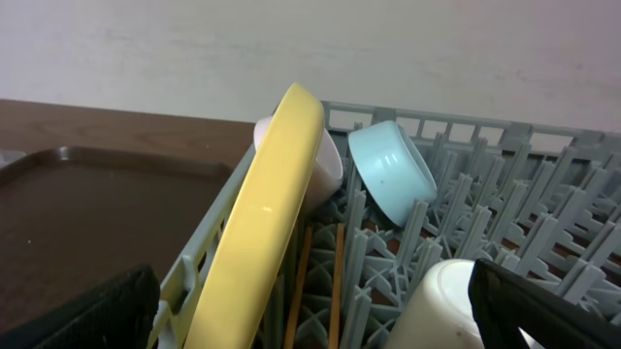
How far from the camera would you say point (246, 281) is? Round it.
4 inches.
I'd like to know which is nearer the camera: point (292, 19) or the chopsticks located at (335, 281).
The chopsticks located at (335, 281).
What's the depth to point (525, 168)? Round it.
18 inches.
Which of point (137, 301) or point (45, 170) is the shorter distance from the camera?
Point (137, 301).
